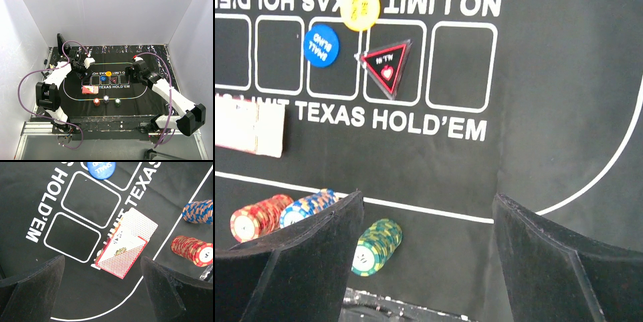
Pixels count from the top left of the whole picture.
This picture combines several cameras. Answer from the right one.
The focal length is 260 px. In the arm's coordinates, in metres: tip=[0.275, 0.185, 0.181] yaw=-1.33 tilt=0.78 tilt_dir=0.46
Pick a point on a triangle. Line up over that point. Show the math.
Triangle: at (386, 64)
Spot straight below the gripper: (458, 165)
Error right in the image ≈ -0.083 m
Error up in the image ≈ 0.118 m
Image right, in the arm's axes = (cos(yaw), sin(yaw)) = (cos(-1.33), sin(-1.33)) = (0.238, -0.971)
Image up, in the arm's axes = (-sin(yaw), cos(yaw)) = (0.971, 0.238)
Move = error right * image right + error up * image up = -0.083 * (0.238, -0.971) + 0.118 * (0.971, 0.238) = (0.095, 0.109) m
New position = tip + move = (0.275, 0.185) + (0.095, 0.109) = (0.370, 0.294) m
Distance to move = sqrt(0.095^2 + 0.109^2) = 0.145 m
Lined up to begin with (within 0.02 m)? 0.145 >= 0.02, so no
